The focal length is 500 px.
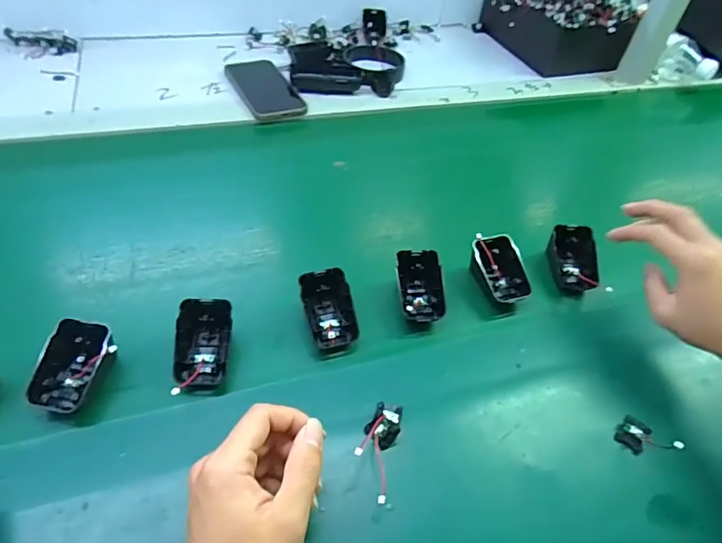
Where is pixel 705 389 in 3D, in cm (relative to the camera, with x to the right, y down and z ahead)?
(32.4, 11.1, 46.6)

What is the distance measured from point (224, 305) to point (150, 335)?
0.072 meters

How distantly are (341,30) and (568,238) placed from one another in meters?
0.597

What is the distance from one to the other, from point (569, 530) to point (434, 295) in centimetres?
21.6

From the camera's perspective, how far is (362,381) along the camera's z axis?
42.7cm

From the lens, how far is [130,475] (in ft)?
1.164

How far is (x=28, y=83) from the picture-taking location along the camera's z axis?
691mm

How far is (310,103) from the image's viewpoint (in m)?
0.713

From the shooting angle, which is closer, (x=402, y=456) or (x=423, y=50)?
(x=402, y=456)

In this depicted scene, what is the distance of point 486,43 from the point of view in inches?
38.02

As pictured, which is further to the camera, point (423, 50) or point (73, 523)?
point (423, 50)

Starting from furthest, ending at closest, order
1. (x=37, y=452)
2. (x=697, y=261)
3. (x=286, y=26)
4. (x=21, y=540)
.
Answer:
(x=286, y=26) > (x=697, y=261) > (x=37, y=452) > (x=21, y=540)

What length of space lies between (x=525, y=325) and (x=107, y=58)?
0.725m

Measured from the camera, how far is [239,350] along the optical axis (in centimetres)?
44.9

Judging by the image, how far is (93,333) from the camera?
0.396 meters

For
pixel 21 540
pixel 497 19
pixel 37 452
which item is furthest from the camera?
pixel 497 19

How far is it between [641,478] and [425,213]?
0.577 meters

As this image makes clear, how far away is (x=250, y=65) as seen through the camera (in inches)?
30.61

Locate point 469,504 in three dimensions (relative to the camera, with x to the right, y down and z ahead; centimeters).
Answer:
(7.9, 17.0, 36.2)

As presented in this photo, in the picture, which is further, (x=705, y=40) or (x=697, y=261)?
(x=705, y=40)

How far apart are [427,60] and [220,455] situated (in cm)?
78.2

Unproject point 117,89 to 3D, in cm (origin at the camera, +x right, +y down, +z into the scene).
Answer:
(-34.8, -26.0, 70.8)

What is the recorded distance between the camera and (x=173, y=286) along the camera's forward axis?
47.2 centimetres
